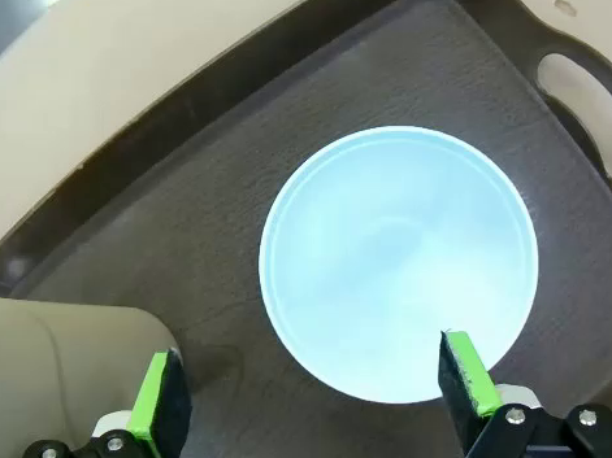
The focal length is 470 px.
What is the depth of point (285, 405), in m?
0.23
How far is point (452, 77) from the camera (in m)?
0.26
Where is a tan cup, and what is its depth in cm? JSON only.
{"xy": [35, 363], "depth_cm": 12.0}
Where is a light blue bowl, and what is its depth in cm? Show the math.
Location: (399, 264)
Opposite edges: (274, 330), (520, 195)
Size in the image = sqrt((520 - 274)**2 + (330 - 195)**2) = 281 px
Real size ~ 11.7 cm
Distance from the camera = focal length * real size / size in the image = 470 * 11.7 / 281 = 19.6 cm
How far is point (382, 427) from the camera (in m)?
0.23
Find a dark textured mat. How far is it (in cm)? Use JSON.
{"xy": [179, 208], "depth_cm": 25.3}
